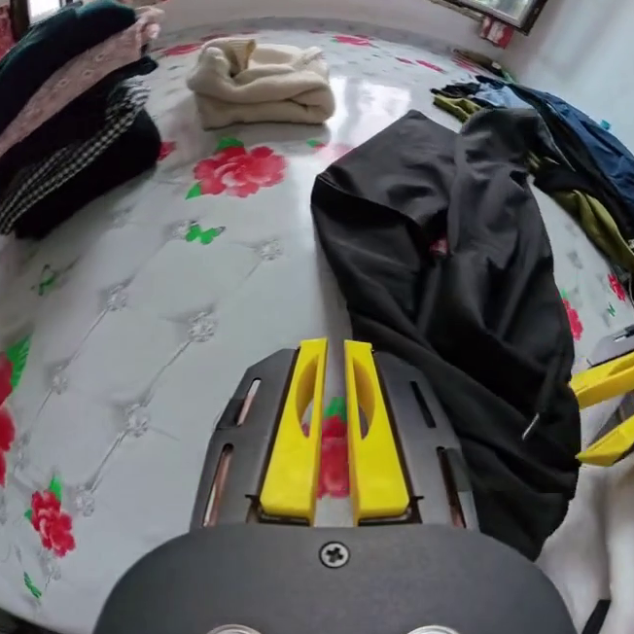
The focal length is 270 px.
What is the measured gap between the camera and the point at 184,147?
0.490 meters

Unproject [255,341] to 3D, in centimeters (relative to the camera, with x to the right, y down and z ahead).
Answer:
(-7.3, 2.8, 32.0)

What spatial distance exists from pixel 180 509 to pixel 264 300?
0.865ft

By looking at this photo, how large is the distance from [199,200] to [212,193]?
0.080 ft

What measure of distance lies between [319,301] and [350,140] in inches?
16.61

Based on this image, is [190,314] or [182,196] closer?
[190,314]

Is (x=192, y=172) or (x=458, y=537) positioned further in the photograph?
(x=192, y=172)

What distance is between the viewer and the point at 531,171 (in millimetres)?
611

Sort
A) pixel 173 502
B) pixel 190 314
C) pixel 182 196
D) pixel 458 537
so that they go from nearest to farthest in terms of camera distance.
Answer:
pixel 458 537, pixel 173 502, pixel 190 314, pixel 182 196

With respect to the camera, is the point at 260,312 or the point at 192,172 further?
the point at 192,172

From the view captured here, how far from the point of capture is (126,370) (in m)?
0.290

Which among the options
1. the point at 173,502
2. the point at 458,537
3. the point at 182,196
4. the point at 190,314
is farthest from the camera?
the point at 182,196

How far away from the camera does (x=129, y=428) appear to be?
0.261 meters

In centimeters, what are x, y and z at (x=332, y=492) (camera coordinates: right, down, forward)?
(1.3, 18.0, 24.6)

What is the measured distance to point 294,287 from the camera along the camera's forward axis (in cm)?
35.6

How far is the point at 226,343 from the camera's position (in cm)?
31.6

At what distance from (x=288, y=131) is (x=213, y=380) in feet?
1.755

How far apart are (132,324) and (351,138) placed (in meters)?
0.558

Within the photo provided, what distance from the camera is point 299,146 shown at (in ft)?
1.666

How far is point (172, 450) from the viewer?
0.843 ft

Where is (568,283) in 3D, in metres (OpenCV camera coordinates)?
(0.545, -0.089, 0.439)

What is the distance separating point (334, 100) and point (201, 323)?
557 mm

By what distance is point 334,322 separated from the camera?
0.335 meters
